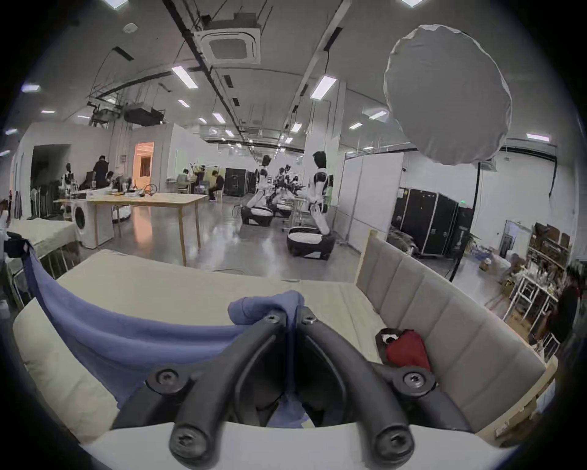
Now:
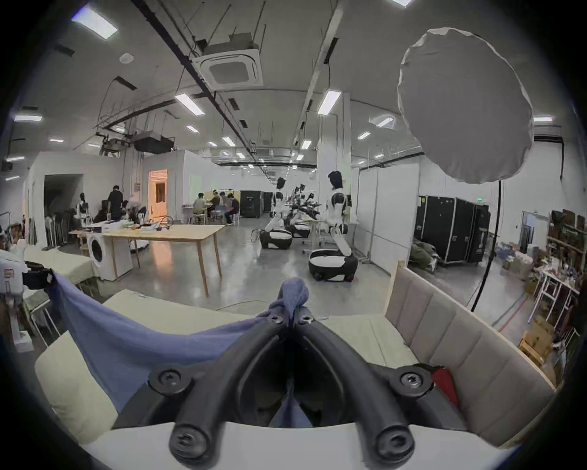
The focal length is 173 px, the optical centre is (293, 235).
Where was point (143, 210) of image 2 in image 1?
[128, 181]
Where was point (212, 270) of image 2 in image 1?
[192, 244]
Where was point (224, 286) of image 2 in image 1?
[202, 257]
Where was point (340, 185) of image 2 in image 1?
[324, 166]
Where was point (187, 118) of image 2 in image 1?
[180, 91]
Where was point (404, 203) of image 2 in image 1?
[385, 190]
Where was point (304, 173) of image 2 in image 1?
[291, 156]
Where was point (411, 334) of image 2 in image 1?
[380, 300]
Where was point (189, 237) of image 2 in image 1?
[171, 201]
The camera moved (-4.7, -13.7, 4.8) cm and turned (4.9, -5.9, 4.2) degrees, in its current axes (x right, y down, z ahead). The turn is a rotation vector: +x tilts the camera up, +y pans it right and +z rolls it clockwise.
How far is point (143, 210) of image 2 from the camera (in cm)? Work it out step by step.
Match in image 1: (128, 181)
Lens distortion: too large to triangulate
Depth by eye ~ 343.2 cm
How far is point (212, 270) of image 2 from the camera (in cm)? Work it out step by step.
Match in image 1: (192, 244)
Lens distortion: too large to triangulate
Depth by eye ~ 258.6 cm
